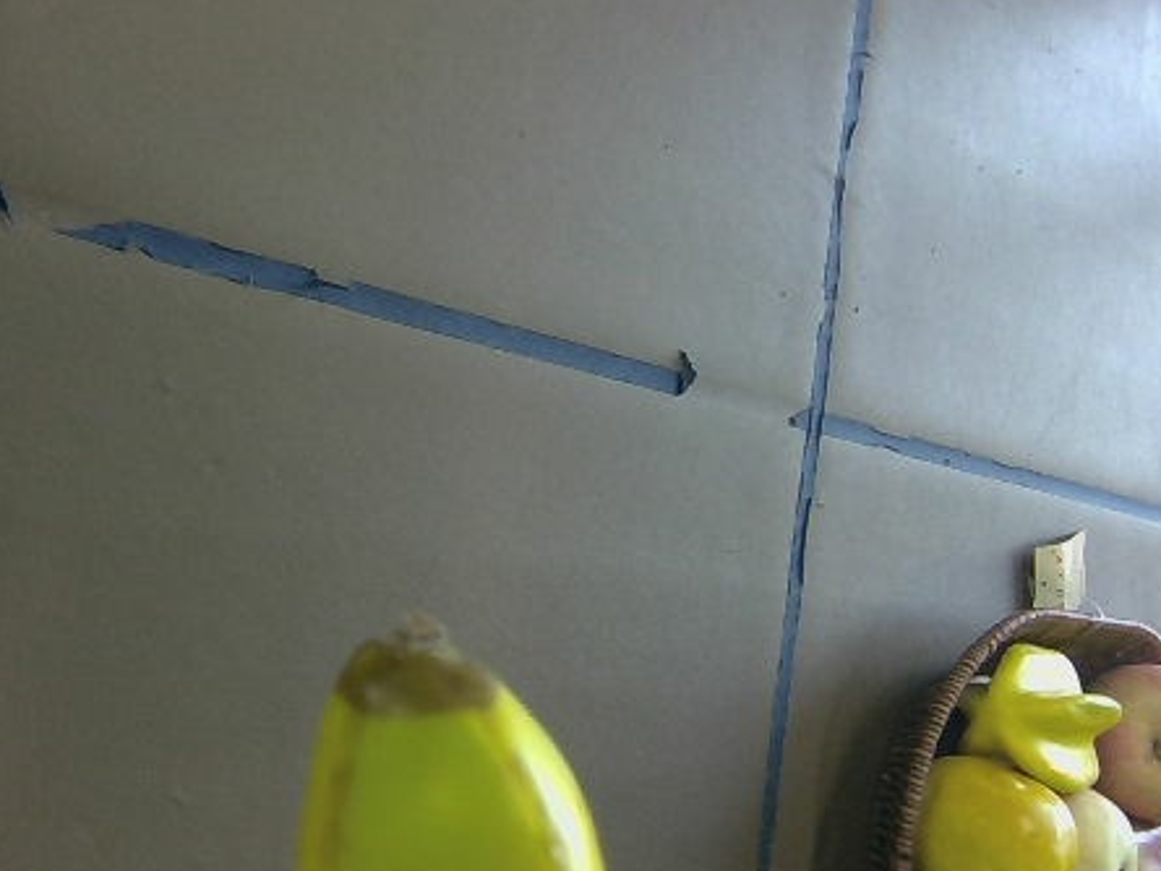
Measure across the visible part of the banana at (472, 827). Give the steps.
True span ≈ 3.5 cm
Opposite edges: (303, 827), (593, 827)
Span in the image = 593 - 303 = 290 px
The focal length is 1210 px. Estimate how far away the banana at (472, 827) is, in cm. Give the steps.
Distance = focal length · true span / span in the image = 1210 · 3.5 / 290 = 14.6 cm
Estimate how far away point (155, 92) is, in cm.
36.0
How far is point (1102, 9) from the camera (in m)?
0.72
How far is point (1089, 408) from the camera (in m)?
0.72
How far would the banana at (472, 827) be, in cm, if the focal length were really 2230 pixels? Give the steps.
Distance = focal length · true span / span in the image = 2230 · 3.5 / 290 = 26.9 cm
